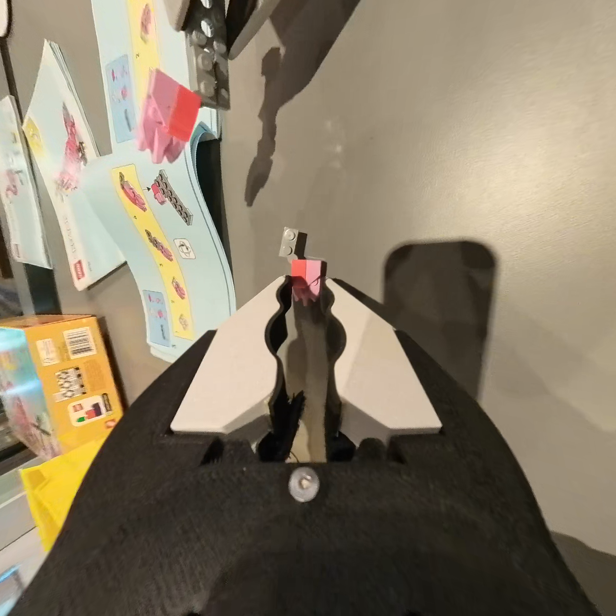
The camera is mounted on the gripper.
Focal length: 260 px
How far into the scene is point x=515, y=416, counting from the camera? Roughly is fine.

0.12 m

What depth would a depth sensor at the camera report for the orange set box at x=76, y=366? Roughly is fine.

0.29 m

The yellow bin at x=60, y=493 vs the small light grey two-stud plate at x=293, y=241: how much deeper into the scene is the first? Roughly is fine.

0.07 m

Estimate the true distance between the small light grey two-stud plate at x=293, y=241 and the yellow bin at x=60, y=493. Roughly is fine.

0.28 m

